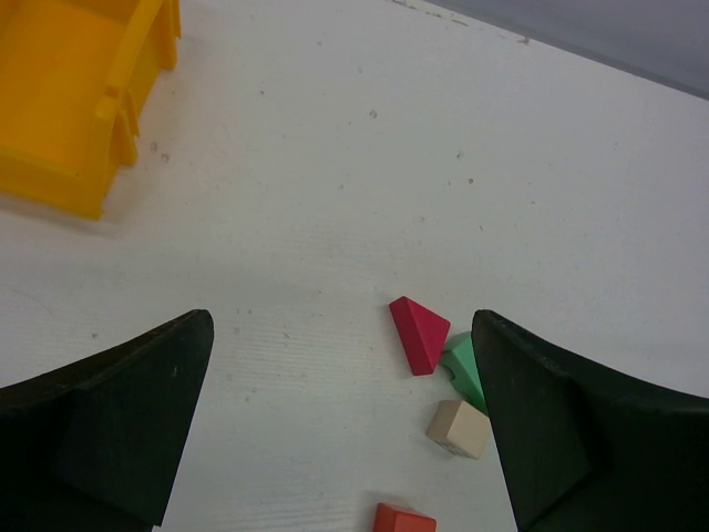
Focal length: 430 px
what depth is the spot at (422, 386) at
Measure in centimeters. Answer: 33.1 centimeters
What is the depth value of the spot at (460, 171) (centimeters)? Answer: 40.4 centimeters
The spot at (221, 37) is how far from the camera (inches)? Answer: 14.1 inches
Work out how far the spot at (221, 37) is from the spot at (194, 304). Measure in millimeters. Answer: 229 millimeters
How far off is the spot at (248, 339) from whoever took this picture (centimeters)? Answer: 29.5 centimeters
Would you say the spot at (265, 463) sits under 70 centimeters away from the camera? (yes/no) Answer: yes
